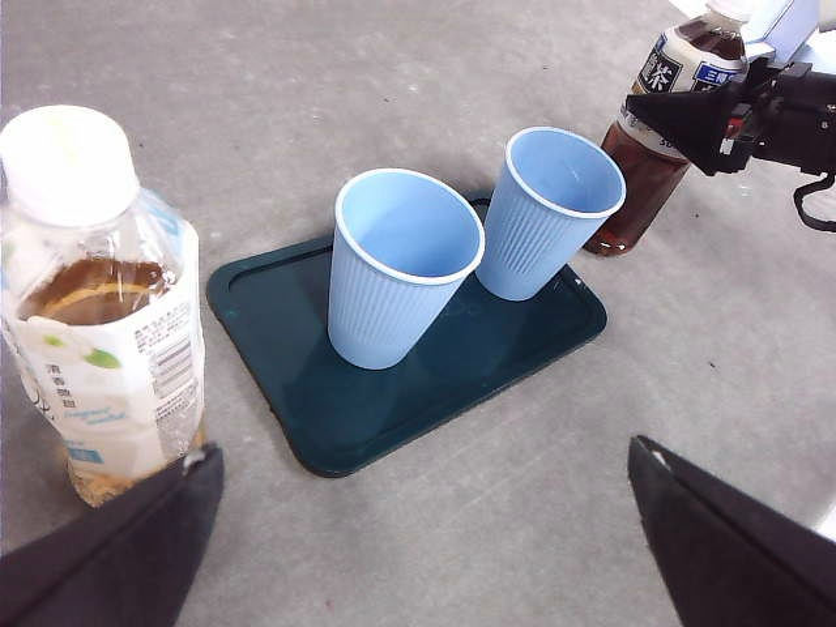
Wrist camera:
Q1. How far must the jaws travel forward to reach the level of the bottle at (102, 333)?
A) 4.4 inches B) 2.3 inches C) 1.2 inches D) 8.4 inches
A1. B) 2.3 inches

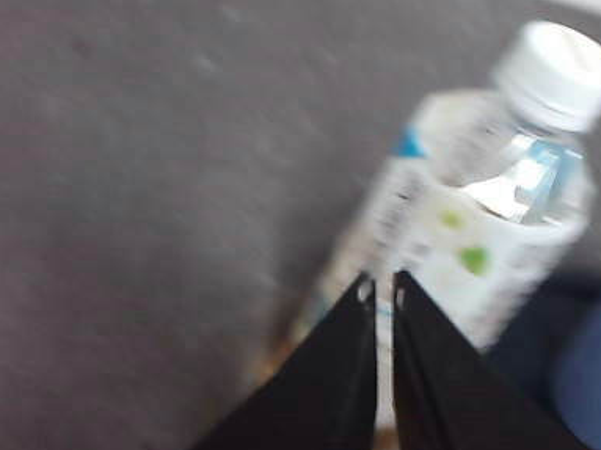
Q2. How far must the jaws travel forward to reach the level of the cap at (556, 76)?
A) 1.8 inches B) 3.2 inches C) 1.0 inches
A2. B) 3.2 inches

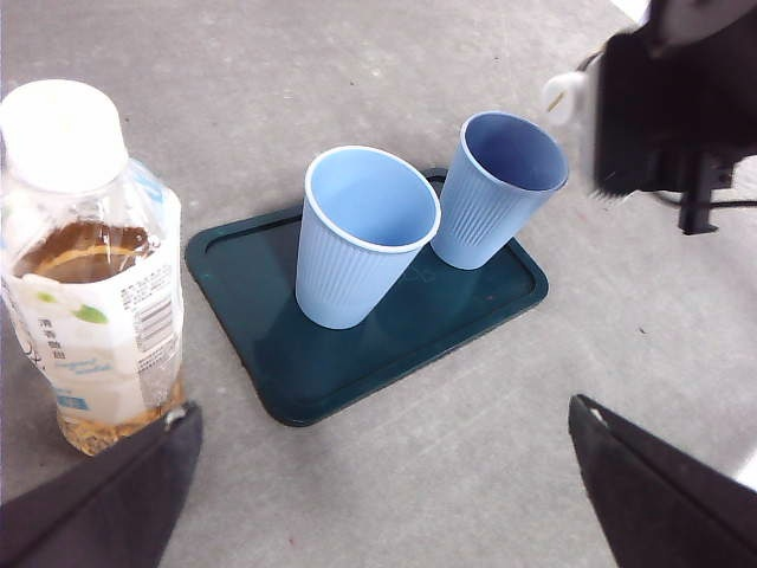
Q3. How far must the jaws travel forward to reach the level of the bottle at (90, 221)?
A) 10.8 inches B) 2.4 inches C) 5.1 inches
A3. B) 2.4 inches

